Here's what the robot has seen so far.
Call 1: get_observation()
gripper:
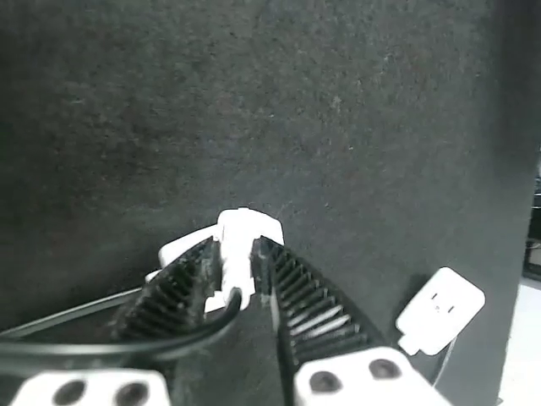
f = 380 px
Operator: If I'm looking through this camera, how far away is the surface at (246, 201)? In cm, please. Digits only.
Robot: 17.6
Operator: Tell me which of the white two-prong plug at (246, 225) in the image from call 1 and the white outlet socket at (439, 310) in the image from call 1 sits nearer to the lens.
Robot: white two-prong plug
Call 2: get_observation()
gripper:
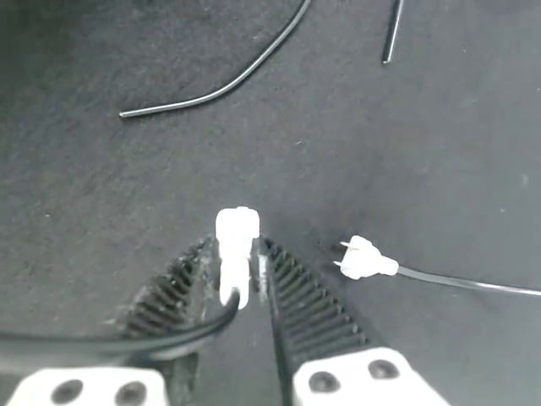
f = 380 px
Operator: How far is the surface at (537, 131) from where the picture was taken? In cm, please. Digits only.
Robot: 25.8
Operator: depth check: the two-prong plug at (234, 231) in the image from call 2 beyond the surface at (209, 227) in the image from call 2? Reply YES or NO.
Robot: NO.
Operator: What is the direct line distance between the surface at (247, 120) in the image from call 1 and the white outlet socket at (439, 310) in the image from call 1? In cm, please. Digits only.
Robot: 16.6
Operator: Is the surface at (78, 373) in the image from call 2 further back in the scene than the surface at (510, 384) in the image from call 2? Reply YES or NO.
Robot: NO.
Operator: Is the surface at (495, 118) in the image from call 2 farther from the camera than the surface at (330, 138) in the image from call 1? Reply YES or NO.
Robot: YES.
